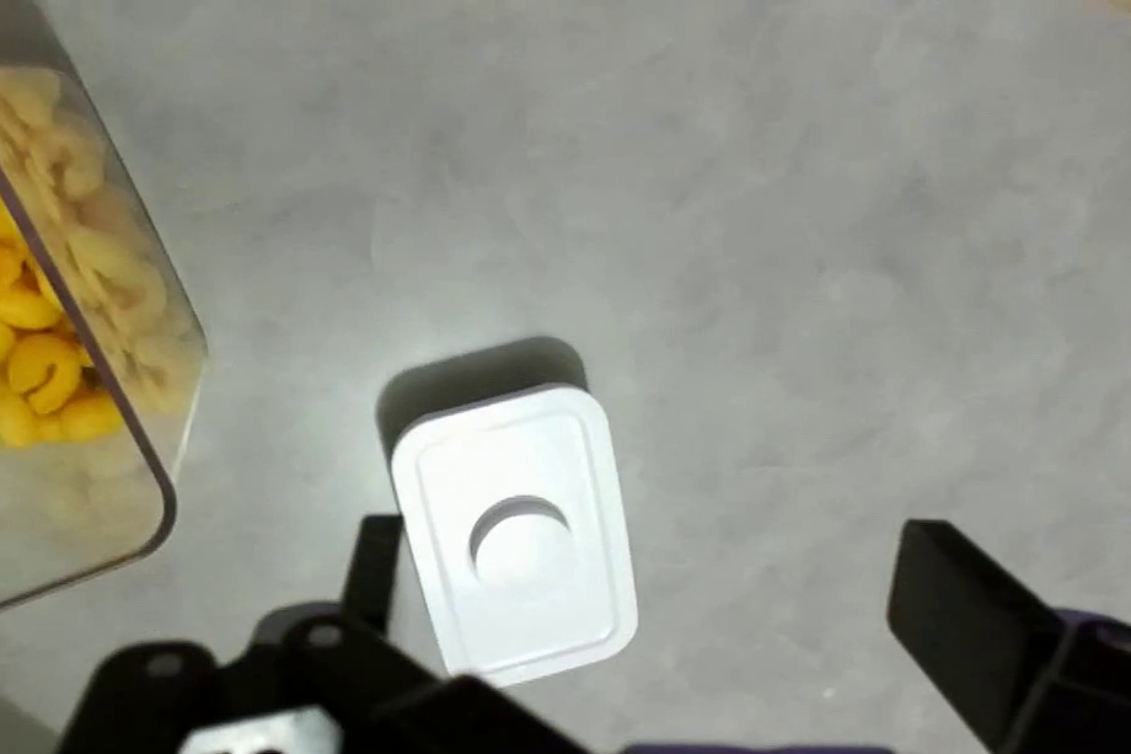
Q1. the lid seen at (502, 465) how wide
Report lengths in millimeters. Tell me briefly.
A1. 112 mm wide.

